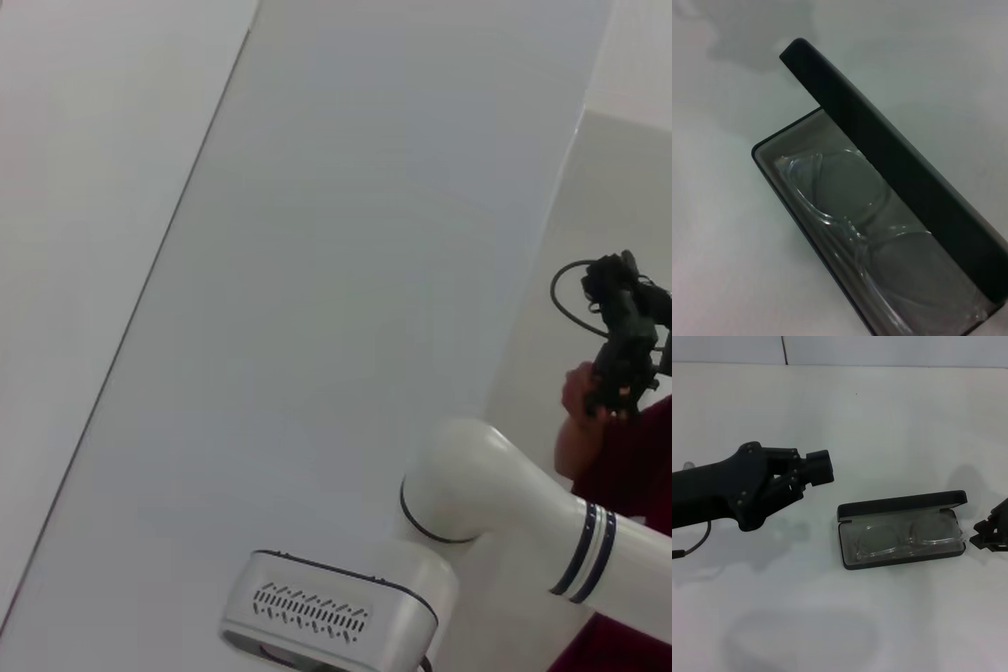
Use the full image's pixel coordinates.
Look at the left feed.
closest to cam between the spot at <69, 49> and the spot at <76, 423>? the spot at <69, 49>
Measure the spot at <69, 49> to the spot at <472, 248>, straight line. Report lengths in centimetres. Roughly is fine. Say it as you would aloud. forty-five centimetres
ok so the spot at <35, 53> and the spot at <220, 412>, which one is further away from the camera in this shot the spot at <220, 412>
In the actual world, the spot at <76, 423> is how far from the spot at <220, 412>, in centimetres? Roughly is fine. Say it as you would aloud. fifteen centimetres
quick q: the spot at <301, 370> under 210 centimetres from the cam? Answer yes or no. yes
What's the range from the camera to the spot at <472, 248>, in centimetres? Roughly is fine. Say it as you would aloud. ninety-two centimetres
Give the depth of the spot at <278, 188> relative to the camera. Report lengths in centimetres. Roughly is fine. Say it as you would aloud. ninety-five centimetres
What distance is there between the spot at <278, 188> and the spot at <35, 53>, in centimetres? Roughly is fine. Say it as you would aloud. thirty-six centimetres
